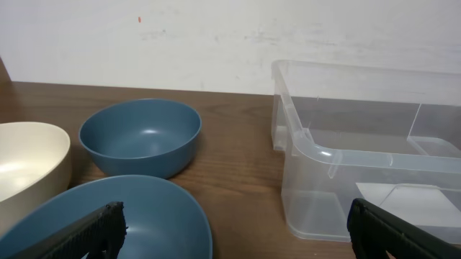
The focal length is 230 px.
To move the blue bowl at 138,136 to the centre of the picture, should it be slid right or left? right
Relative to the white bowl at 34,141, is the camera's pointing error a rightward one? yes
